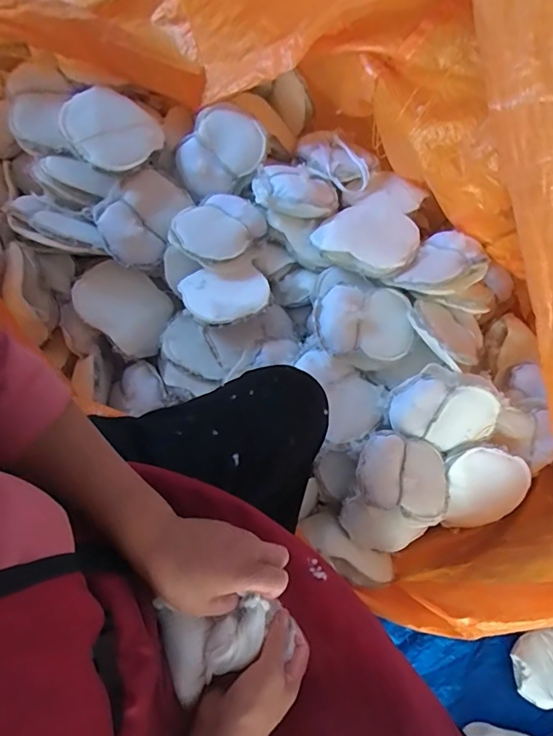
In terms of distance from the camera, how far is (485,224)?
0.784 meters

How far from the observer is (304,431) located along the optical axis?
1.870ft

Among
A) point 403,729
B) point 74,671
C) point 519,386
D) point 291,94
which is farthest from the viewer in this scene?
point 291,94

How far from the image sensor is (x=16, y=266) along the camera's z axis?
81.7 centimetres

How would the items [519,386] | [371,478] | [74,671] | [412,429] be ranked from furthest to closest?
[519,386], [412,429], [371,478], [74,671]

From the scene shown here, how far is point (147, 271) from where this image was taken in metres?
0.872

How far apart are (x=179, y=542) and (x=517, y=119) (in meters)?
0.532

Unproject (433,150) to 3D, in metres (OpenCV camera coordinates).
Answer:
(0.230, -0.311, 0.726)

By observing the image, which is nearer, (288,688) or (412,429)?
(288,688)

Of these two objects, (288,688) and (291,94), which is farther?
(291,94)

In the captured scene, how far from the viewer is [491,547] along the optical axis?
0.827 metres

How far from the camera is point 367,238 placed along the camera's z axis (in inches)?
31.49

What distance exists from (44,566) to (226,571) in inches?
6.29

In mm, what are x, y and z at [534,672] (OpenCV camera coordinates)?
(420, 497, 706)

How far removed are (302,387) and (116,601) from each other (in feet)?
1.062

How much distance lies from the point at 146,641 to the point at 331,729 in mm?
193

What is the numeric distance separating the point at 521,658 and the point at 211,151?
103.9 cm

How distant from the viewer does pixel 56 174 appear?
0.857m

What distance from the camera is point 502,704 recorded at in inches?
28.59

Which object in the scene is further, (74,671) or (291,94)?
(291,94)

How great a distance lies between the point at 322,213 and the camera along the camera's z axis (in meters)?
0.876

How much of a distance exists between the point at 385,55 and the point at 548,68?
0.304m

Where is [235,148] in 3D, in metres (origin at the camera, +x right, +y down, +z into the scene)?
(-0.075, -0.398, 0.926)
